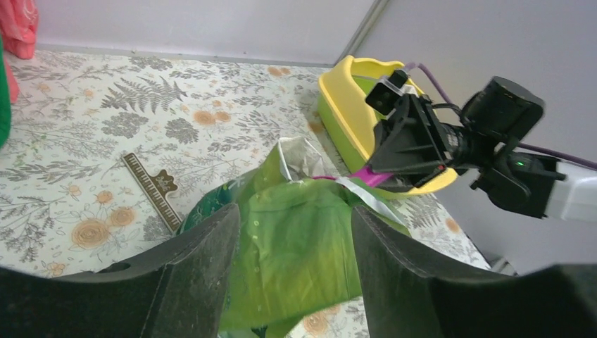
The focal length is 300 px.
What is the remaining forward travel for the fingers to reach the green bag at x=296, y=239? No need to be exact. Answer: 3 cm.
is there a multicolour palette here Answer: No.
